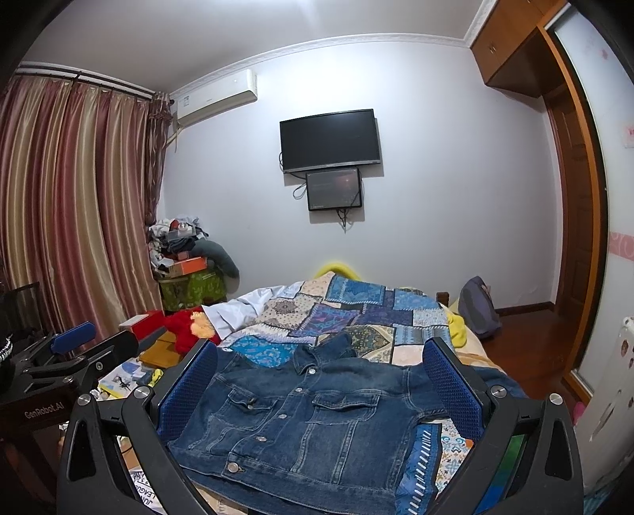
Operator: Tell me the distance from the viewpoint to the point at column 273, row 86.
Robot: ~168 centimeters
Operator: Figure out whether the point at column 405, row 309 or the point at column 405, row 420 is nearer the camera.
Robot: the point at column 405, row 420
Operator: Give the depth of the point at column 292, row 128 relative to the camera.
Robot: ~169 centimeters
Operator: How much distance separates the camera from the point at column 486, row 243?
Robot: ~163 centimeters
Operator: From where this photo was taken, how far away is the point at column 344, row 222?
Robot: ~184 centimeters
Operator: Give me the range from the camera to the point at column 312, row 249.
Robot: ~194 centimeters
